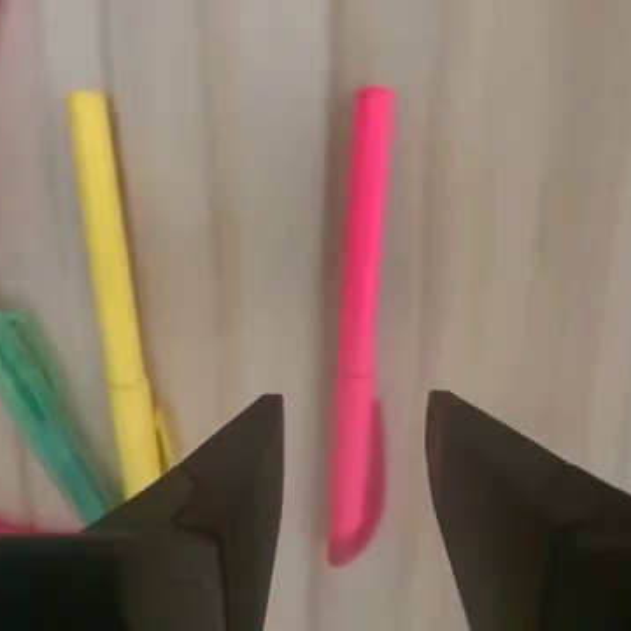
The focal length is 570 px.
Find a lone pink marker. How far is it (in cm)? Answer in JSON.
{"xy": [358, 333], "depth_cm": 16.0}
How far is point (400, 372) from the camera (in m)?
0.17
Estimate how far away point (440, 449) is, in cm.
9.6
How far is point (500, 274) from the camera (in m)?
0.17
